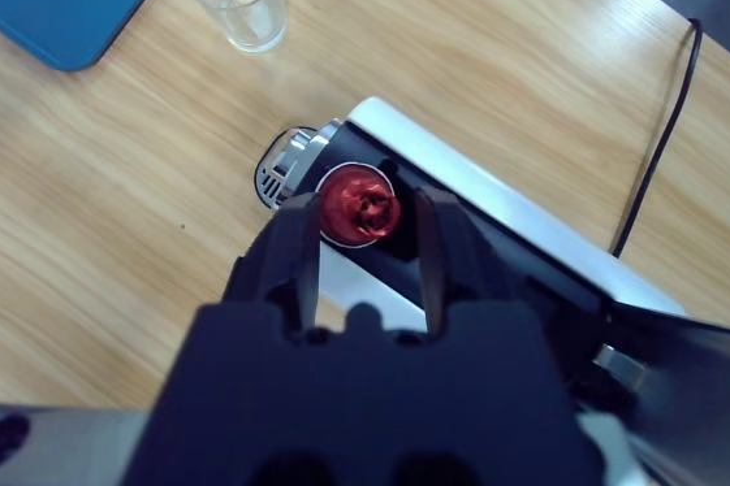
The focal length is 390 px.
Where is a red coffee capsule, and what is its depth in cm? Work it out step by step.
Position in the image: (361, 207)
Endpoints: (353, 162), (364, 246)
Size in the image = sqrt((364 - 353)^2 + (246 - 162)^2) = 85 px
Actual size ≈ 3.0 cm
Depth = focal length * actual size / size in the image = 390 * 3.0 / 85 = 13.8 cm
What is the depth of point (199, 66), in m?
0.38
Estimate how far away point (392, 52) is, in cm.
38.6
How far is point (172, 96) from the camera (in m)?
0.38
